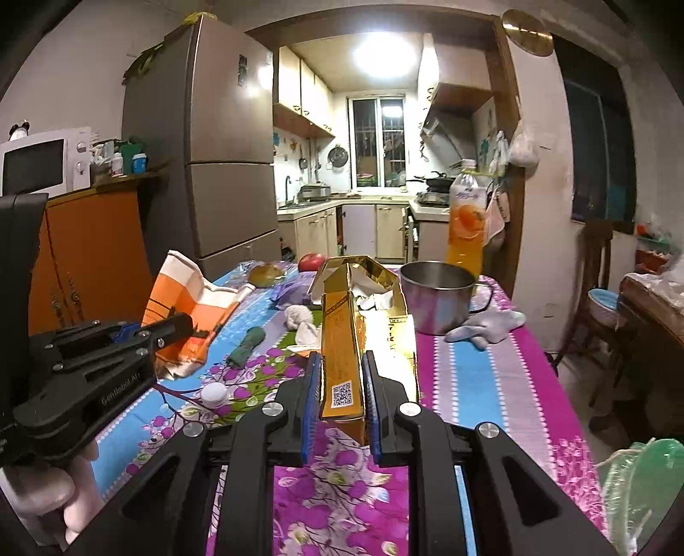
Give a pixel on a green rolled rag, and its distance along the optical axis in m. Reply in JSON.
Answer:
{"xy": [246, 339], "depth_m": 0.380}

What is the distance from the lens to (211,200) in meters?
0.826

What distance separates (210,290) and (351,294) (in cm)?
10.7

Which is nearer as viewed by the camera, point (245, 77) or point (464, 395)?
point (464, 395)

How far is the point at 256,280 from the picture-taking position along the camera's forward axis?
2.000ft

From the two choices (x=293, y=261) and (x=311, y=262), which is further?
(x=293, y=261)

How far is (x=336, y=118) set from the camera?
2847 mm

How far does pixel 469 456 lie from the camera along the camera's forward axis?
0.060 metres

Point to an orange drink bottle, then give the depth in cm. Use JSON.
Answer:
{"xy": [465, 218], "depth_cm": 46.6}

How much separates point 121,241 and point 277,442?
3.330ft

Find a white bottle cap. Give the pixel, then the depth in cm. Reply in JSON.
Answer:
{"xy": [213, 393], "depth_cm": 28.4}

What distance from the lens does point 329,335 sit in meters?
0.123

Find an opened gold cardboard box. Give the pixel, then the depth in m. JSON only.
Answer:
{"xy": [342, 334], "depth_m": 0.119}

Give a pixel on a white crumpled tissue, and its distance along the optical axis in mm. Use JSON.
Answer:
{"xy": [299, 319], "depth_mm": 414}

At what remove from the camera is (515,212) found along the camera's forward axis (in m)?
1.130

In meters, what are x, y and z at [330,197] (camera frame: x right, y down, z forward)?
(-0.142, -1.124, 3.003)

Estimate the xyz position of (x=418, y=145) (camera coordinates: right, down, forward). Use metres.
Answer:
(0.977, -1.872, 2.885)

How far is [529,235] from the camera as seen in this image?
1.129 m

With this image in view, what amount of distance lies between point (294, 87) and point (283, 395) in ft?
7.759

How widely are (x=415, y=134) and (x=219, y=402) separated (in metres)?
3.518

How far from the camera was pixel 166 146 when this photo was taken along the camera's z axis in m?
0.688

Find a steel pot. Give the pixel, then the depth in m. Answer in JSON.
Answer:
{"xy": [435, 299], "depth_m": 0.385}

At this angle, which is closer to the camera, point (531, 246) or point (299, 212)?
point (531, 246)
